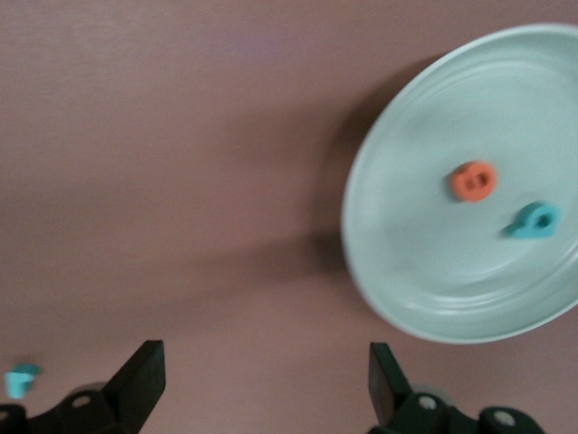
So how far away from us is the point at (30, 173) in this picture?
21.8cm
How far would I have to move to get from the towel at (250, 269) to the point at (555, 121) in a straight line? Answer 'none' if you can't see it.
none
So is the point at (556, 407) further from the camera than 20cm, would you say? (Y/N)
Y
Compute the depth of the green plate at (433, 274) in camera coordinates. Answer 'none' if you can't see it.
25.2cm
